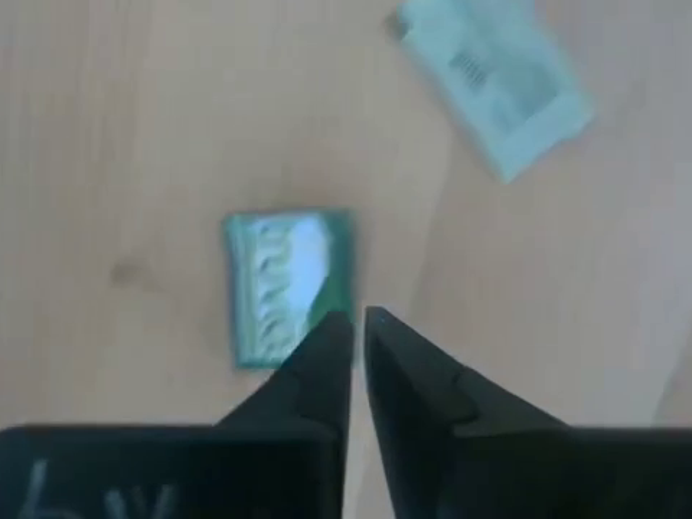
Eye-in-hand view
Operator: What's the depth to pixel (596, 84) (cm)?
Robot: 14.2 centimetres
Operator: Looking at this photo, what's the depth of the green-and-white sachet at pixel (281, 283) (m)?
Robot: 0.142 metres
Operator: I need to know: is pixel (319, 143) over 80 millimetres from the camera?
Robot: yes
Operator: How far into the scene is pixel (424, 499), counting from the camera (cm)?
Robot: 7.0 centimetres
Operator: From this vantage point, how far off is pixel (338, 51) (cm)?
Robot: 13.2 centimetres
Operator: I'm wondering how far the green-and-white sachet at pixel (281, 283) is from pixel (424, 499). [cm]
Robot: 8.3 centimetres
